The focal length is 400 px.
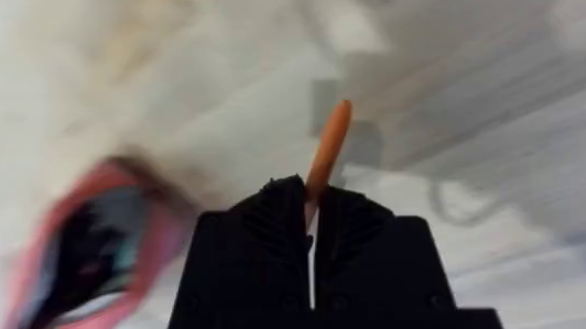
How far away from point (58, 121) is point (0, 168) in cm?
11.0

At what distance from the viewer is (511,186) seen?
0.734 ft

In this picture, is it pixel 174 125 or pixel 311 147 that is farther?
pixel 174 125

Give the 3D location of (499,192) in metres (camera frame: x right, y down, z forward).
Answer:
(0.119, 0.016, 0.228)

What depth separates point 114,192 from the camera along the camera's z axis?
278 mm

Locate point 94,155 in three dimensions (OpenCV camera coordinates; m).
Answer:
(-0.157, -0.007, 0.326)

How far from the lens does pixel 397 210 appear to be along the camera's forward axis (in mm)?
258

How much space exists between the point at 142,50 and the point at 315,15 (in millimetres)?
116

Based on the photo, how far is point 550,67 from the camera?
0.186 metres

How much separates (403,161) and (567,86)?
0.091 meters

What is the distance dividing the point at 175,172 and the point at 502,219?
22.6 cm

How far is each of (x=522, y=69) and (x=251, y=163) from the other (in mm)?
171

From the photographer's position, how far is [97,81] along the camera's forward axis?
28.4 centimetres

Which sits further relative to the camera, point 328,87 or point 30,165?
point 30,165

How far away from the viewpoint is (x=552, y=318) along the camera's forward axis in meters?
0.261

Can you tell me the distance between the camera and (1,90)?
1.051 feet

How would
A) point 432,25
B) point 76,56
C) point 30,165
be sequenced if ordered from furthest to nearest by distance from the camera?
point 30,165
point 76,56
point 432,25

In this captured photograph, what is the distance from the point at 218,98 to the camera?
0.846ft

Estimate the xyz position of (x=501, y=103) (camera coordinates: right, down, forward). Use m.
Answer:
(0.107, -0.031, 0.202)

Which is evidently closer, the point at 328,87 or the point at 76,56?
the point at 328,87

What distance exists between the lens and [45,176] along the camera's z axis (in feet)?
1.186

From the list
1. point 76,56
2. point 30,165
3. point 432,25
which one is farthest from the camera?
point 30,165

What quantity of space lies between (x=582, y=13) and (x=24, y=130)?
38.5cm
